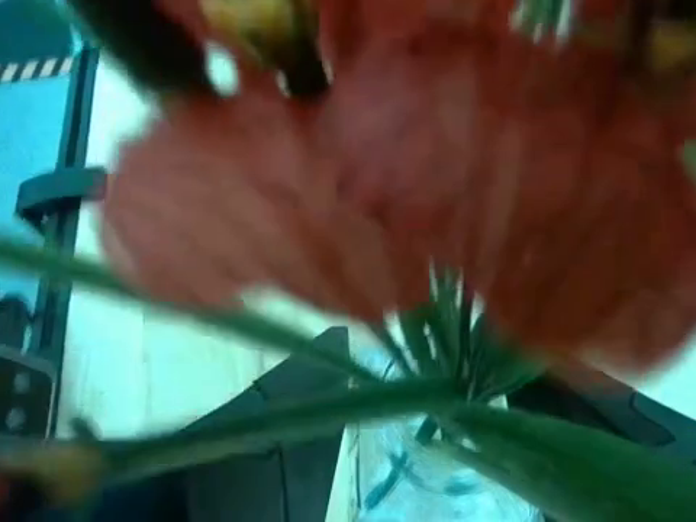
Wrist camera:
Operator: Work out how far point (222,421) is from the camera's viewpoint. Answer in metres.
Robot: roughly 0.063 metres
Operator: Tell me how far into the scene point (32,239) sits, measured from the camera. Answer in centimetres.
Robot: roughly 32.1 centimetres
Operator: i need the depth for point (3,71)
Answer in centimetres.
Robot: roughly 41.1 centimetres
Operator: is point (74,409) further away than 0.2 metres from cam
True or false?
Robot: true
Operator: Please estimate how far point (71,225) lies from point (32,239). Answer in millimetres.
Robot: roughly 25 millimetres
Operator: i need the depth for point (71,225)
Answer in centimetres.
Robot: roughly 32.6 centimetres
